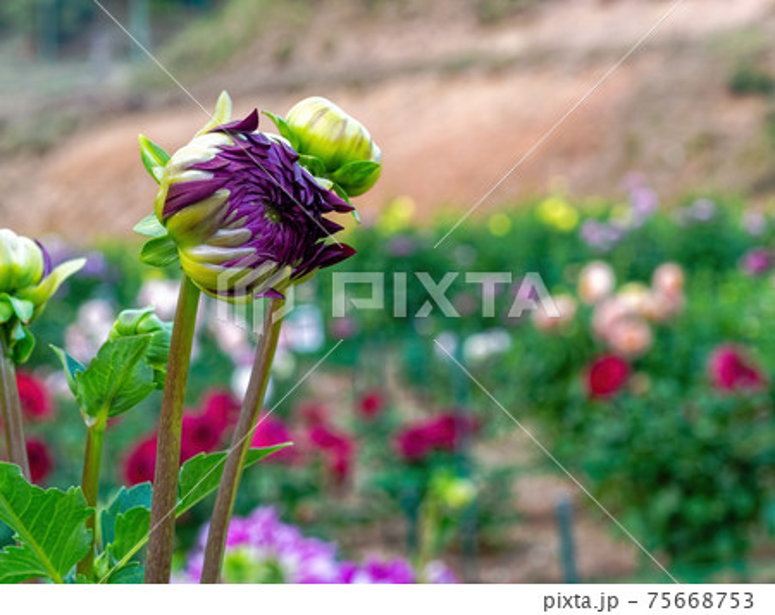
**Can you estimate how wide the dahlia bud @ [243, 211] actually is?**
5.2cm

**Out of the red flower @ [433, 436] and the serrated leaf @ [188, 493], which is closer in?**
the serrated leaf

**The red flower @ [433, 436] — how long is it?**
11.1cm

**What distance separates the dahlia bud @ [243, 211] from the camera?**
37.5cm

